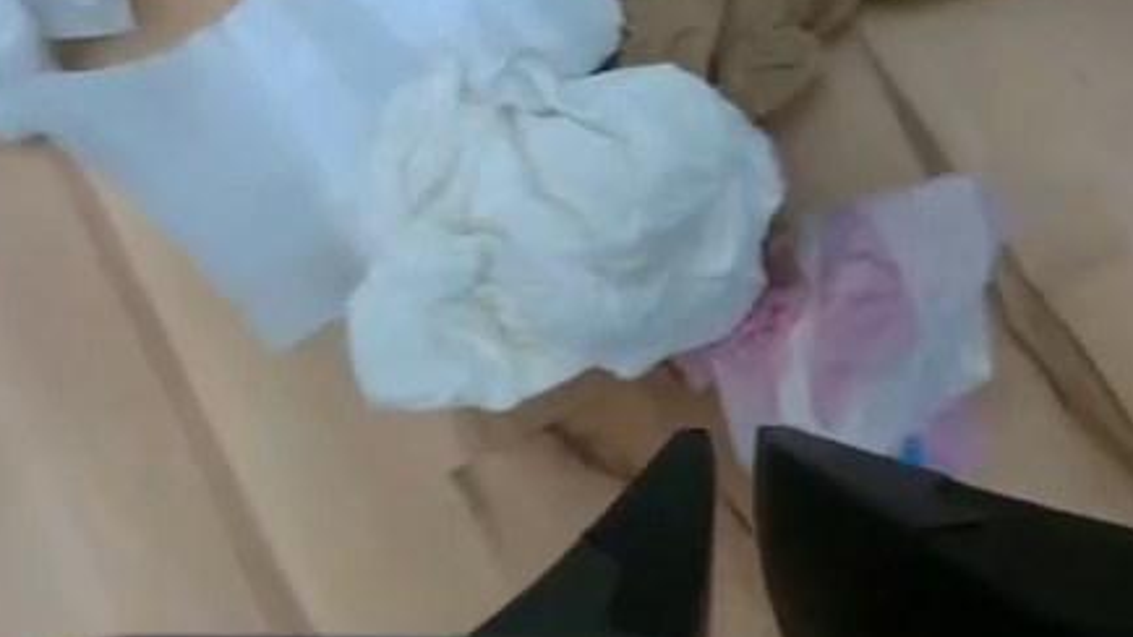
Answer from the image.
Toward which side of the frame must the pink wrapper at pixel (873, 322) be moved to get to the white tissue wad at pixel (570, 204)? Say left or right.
left
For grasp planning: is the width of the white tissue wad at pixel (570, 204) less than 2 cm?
No.
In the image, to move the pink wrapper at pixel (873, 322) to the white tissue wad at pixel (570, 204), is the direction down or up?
up
